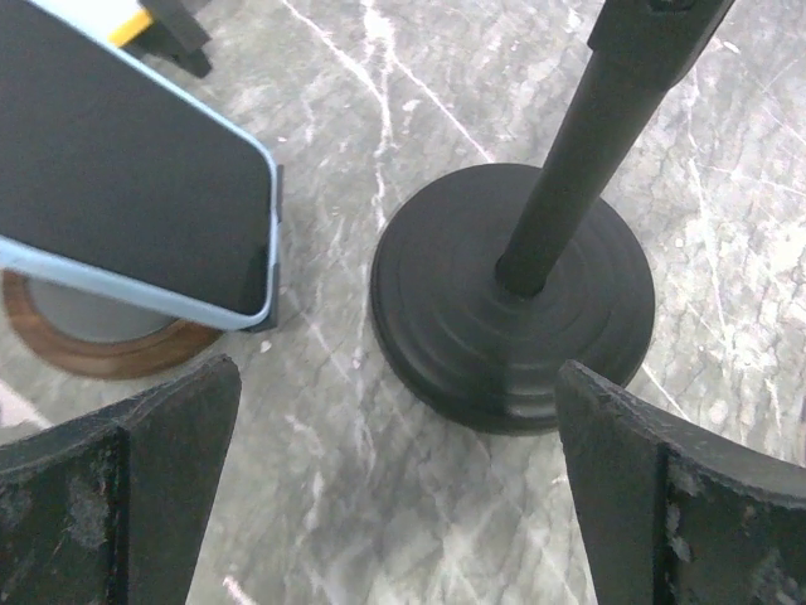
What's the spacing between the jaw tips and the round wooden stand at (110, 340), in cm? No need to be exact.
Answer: around 12cm
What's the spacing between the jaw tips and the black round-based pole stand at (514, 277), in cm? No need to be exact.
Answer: around 6cm
